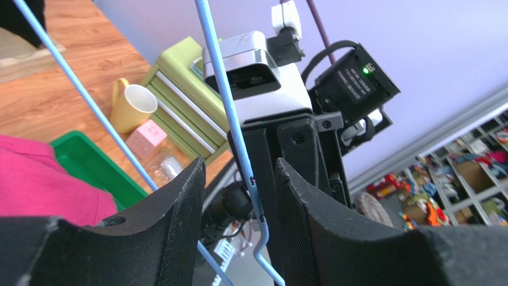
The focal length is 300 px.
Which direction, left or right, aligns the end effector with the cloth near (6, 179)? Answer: Left
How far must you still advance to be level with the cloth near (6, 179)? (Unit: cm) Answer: 11.5 cm
